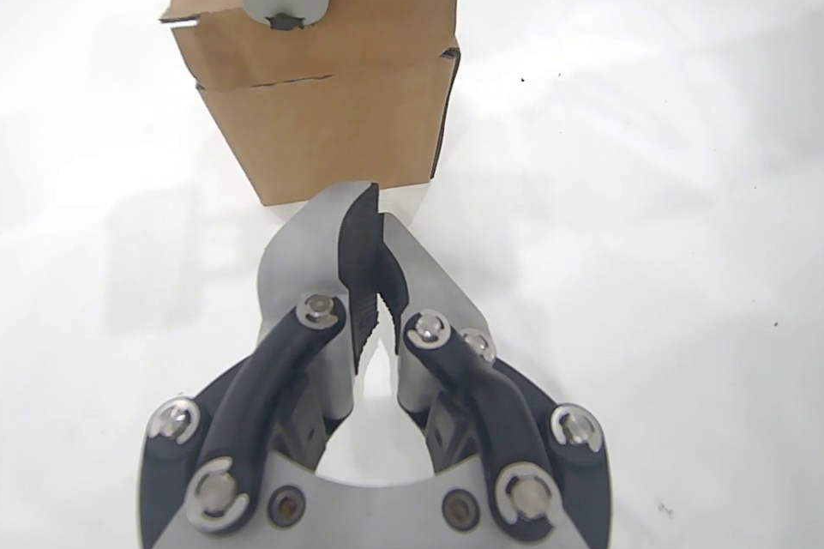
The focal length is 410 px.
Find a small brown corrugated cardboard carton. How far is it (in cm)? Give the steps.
Pixel: (346, 98)
Edge pixels: (204, 101), (454, 37)
Span in pixels = √((454 − 204)² + (101 − 37)²) = 258 px
True span ≈ 8.5 cm
Distance from the camera = focal length × true span / span in pixels = 410 × 8.5 / 258 = 13.5 cm
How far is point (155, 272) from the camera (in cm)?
18.3
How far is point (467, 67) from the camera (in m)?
0.226
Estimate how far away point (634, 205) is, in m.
0.189
